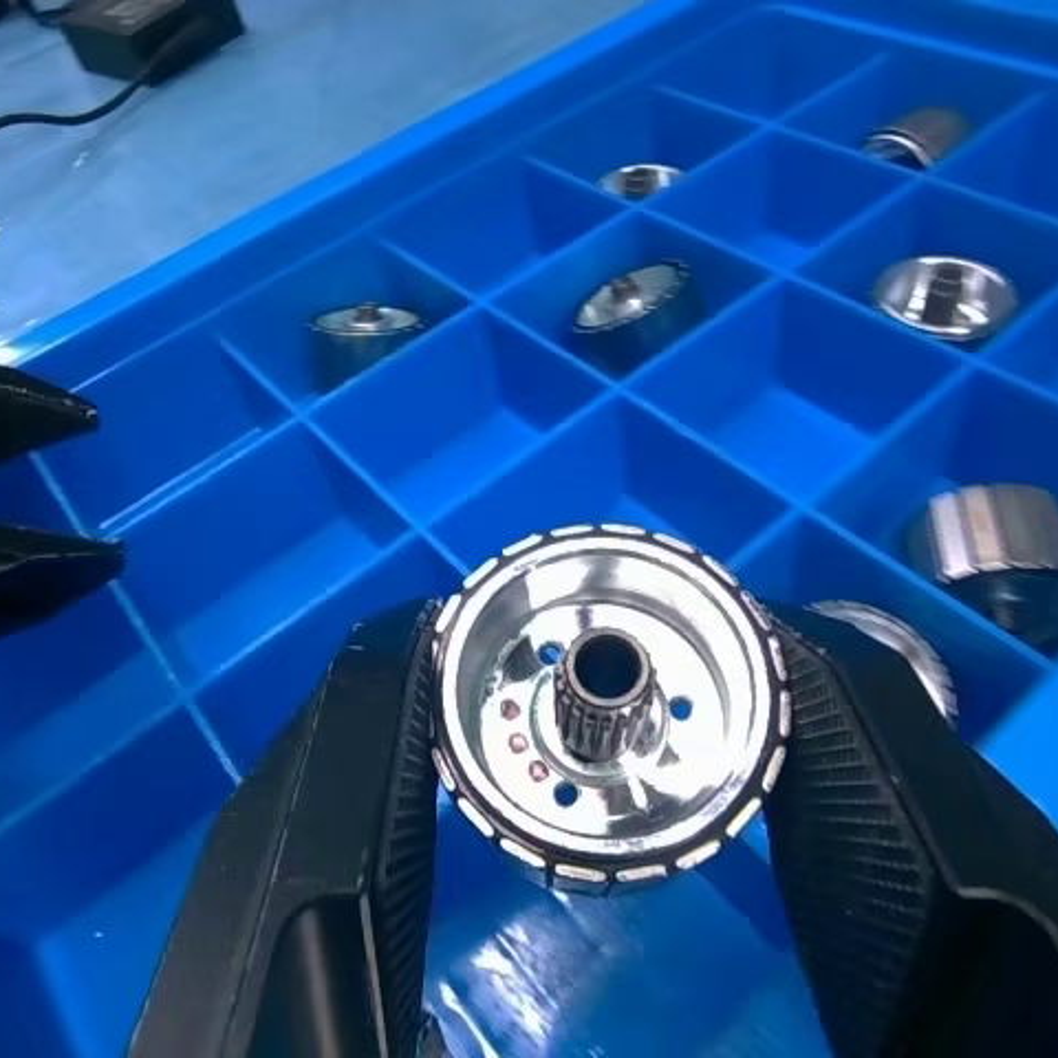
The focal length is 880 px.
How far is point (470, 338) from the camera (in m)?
0.22
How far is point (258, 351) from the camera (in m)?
0.23
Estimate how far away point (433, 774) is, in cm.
8.7
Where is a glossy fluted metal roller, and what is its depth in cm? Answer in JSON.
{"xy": [613, 710], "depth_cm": 8.2}
